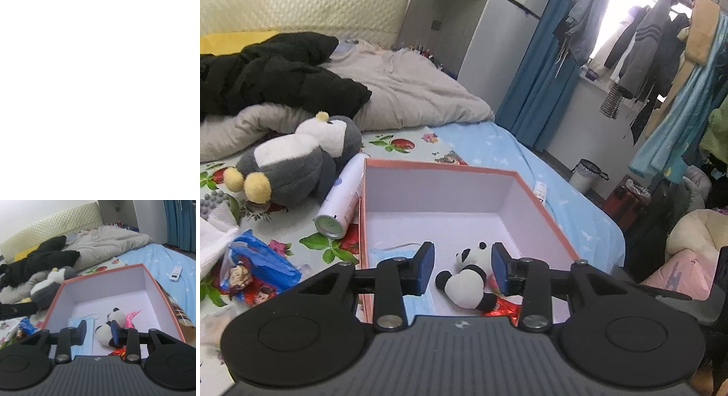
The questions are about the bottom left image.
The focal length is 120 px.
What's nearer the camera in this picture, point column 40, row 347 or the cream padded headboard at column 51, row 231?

point column 40, row 347

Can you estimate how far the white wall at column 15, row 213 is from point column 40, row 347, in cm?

about 227.1cm

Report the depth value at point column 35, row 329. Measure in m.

about 0.354m

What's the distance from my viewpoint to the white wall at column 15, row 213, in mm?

about 1251mm

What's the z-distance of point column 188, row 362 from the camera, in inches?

about 1.7in

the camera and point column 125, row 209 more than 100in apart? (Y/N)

N

